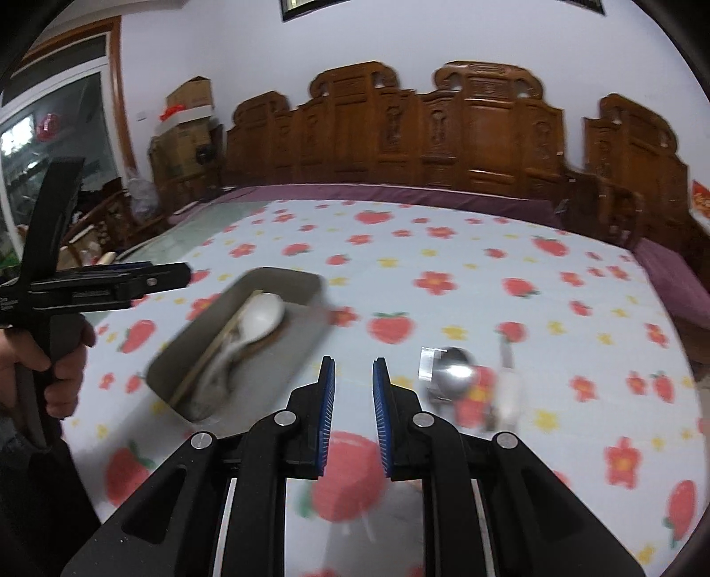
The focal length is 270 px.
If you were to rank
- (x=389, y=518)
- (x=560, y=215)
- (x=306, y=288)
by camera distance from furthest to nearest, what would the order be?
(x=560, y=215) → (x=306, y=288) → (x=389, y=518)

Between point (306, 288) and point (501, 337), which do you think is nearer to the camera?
point (501, 337)

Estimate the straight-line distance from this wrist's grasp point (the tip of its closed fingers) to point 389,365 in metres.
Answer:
0.143

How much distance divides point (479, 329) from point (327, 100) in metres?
1.478

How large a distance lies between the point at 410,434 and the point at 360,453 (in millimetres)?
144

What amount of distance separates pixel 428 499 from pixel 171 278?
194mm

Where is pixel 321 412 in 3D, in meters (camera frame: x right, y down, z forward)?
(-0.010, 0.037, 0.083)

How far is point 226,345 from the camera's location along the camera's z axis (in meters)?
0.301

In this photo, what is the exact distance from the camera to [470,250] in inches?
16.93

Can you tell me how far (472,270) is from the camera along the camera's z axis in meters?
0.384

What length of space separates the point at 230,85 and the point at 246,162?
2.243 ft

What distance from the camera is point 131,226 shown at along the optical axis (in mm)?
1161

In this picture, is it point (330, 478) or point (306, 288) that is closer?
point (330, 478)

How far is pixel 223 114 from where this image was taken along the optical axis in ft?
5.183

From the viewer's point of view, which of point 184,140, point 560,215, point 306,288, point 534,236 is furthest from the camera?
point 184,140

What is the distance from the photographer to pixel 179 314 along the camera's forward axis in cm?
37.3

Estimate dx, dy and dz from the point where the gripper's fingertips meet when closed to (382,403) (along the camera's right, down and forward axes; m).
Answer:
(0.009, 0.001, -0.036)

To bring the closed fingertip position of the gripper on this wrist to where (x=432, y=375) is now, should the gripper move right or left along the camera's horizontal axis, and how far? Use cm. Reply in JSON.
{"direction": "right", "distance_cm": 7.1}

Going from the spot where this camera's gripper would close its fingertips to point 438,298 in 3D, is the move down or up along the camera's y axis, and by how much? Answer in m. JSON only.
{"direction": "up", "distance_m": 0.037}

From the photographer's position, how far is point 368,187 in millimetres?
1199

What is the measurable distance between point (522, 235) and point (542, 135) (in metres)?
0.819

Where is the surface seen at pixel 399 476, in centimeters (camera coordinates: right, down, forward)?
(1.3, 5.2, 6.7)

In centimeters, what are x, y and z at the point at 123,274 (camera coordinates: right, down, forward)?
(-13.3, -1.5, 11.6)

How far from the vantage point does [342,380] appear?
25.7 cm

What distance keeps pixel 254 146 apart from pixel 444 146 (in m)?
1.221

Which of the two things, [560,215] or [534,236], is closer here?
[534,236]

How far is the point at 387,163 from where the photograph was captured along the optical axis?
1.206 metres
